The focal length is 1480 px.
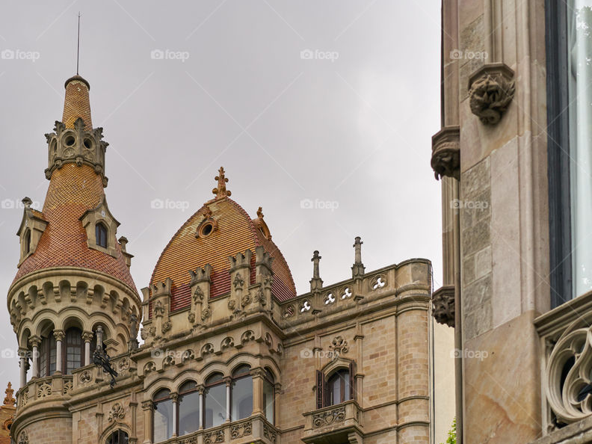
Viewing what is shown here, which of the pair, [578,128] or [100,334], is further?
[100,334]

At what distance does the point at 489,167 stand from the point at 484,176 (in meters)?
0.11

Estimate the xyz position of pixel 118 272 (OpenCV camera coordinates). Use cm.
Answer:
(-645, 183, 5385)

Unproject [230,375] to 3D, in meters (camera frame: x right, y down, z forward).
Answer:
(-1.94, 4.55, 43.92)

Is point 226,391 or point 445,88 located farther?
point 226,391

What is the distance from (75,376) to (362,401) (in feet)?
37.5

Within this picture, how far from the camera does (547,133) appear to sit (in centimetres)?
1311

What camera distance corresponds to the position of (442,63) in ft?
50.5

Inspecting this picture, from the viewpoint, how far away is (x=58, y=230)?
179ft

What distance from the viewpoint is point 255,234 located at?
160ft

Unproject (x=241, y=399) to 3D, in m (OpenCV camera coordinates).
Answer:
(-1.61, 5.27, 43.98)

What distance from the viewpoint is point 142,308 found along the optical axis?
175 ft

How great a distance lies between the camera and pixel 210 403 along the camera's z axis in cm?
4440

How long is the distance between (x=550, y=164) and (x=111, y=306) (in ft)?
135

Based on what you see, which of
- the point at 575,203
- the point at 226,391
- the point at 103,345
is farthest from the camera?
the point at 103,345

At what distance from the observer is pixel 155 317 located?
1863 inches

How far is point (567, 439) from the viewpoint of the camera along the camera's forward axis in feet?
36.6

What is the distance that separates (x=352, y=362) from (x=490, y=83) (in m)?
30.8

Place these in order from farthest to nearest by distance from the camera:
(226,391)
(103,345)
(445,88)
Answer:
(103,345)
(226,391)
(445,88)

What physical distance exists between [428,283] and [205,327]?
23.3 ft

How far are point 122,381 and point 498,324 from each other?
36.3 meters

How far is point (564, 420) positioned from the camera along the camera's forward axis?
37.7 feet
